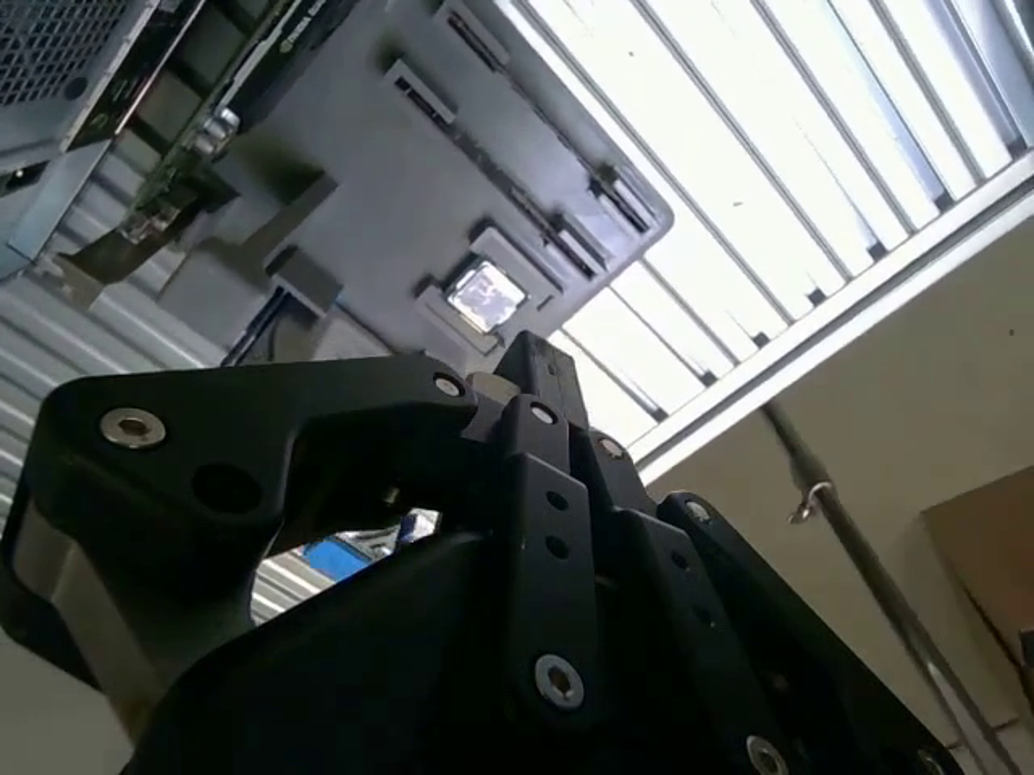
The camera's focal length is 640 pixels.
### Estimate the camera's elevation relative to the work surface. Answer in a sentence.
It's 34 centimetres up.

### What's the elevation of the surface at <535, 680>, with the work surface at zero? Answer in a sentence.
It's 30 centimetres up.

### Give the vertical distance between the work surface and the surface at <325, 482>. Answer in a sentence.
It's 27 centimetres up.

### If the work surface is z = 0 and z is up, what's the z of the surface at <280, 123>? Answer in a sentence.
Its height is 0 centimetres.

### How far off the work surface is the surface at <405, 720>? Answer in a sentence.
Its height is 31 centimetres.

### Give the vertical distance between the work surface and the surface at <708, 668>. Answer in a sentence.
Its height is 30 centimetres.

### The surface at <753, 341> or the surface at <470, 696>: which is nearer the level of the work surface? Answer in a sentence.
The surface at <753, 341> is lower.

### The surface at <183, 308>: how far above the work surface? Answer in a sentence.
It's 13 centimetres up.

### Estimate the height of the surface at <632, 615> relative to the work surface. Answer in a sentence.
It's 29 centimetres up.

